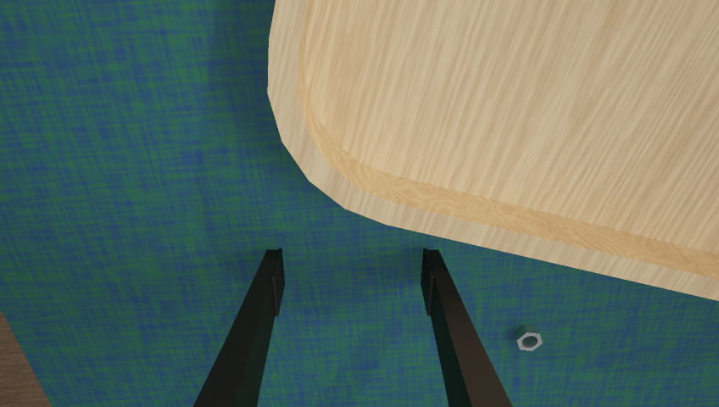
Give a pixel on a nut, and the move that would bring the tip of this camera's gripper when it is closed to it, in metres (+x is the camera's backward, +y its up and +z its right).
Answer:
(528, 342), offset (-0.019, -0.035, 0.074)

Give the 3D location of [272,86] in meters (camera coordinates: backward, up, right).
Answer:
(-0.130, 0.032, -0.023)

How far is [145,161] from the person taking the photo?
16.6 centimetres

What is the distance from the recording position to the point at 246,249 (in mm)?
183

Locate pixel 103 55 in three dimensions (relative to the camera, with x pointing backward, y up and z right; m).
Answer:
(-0.150, 0.046, -0.079)

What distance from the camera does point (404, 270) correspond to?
189 mm

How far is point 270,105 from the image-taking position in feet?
0.518

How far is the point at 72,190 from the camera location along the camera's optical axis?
0.560 ft

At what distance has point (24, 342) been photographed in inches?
8.00

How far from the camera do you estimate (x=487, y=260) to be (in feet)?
0.616

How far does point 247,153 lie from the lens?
16.5 centimetres
